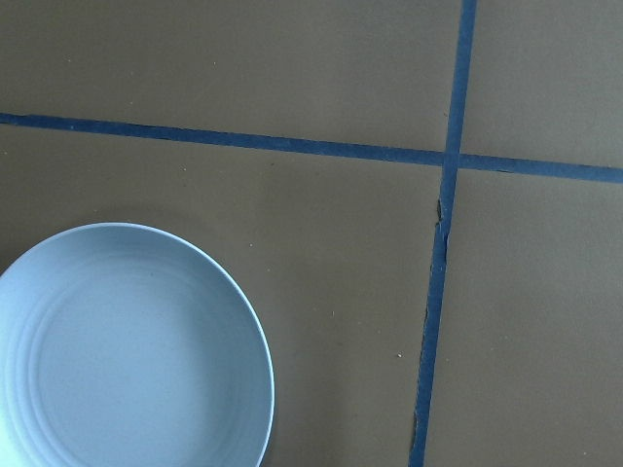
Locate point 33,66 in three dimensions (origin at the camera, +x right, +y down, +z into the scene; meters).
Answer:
(-0.221, -0.131, 0.355)

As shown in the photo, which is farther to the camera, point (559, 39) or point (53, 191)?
point (53, 191)

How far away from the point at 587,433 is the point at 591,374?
41 millimetres

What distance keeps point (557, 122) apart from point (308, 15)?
0.635 ft

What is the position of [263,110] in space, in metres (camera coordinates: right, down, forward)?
(-0.037, -0.090, 0.334)

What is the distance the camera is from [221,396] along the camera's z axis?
32.7 centimetres

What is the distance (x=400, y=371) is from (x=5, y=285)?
288mm

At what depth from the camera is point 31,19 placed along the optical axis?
0.356m

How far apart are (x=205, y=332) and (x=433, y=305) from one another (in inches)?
6.51

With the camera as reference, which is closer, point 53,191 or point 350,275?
point 350,275

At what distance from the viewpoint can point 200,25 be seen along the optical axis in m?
0.341

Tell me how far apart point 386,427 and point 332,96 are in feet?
0.791

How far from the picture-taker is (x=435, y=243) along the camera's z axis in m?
0.319

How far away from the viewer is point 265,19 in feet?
1.101

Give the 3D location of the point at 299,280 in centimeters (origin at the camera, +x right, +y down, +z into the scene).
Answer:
(-1.0, 3.6, 32.9)

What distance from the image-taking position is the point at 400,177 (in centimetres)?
32.2

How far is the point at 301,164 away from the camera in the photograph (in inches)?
13.00

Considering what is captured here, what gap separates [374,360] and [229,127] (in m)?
0.201

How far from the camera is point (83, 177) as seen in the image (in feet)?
1.145

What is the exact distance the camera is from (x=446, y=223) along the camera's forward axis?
318mm
